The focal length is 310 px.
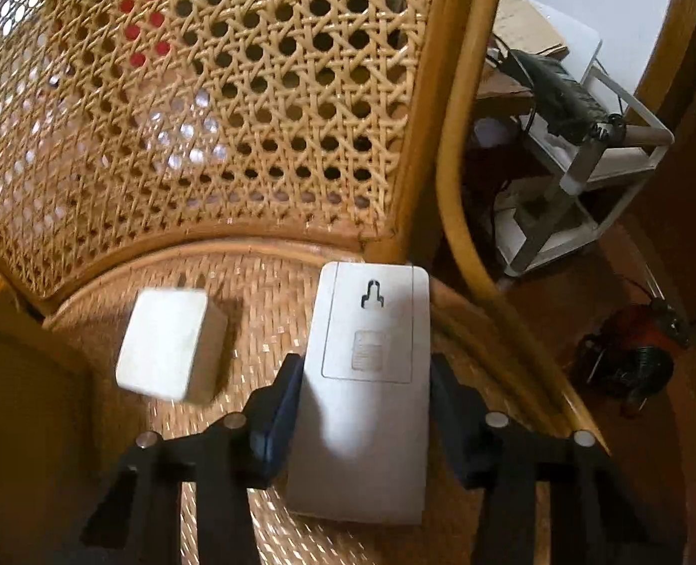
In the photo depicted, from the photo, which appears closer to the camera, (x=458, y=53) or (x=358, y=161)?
(x=458, y=53)

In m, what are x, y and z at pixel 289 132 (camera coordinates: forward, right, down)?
(0.114, -0.024, -0.061)

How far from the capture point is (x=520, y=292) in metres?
0.581

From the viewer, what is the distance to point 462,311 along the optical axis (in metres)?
0.143

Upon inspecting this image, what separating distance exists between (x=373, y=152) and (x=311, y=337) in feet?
0.251

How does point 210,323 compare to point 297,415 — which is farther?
point 210,323

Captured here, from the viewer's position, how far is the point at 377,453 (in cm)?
9.2

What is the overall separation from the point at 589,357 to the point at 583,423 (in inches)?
21.16

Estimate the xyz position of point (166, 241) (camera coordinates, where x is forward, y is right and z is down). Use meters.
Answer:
(0.172, -0.116, -0.026)

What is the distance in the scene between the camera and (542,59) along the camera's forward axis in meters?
0.379

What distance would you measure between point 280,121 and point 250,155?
0.023m

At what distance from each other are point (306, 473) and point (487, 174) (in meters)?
0.608

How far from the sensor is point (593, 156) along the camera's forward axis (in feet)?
0.859

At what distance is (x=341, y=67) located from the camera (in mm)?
92

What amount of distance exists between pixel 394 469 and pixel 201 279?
0.140 meters

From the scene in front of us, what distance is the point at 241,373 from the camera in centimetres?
13.3

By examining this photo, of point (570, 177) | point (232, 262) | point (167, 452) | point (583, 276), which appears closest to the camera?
point (167, 452)

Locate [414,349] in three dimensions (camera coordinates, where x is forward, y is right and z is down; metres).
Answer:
(0.112, 0.025, 0.025)

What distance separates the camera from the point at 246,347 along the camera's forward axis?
140mm

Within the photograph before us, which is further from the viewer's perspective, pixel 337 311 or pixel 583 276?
pixel 583 276

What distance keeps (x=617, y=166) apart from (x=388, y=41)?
0.480 meters

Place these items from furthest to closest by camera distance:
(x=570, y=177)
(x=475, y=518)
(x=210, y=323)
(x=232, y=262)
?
1. (x=570, y=177)
2. (x=232, y=262)
3. (x=210, y=323)
4. (x=475, y=518)

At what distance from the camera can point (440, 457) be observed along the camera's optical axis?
0.351 feet
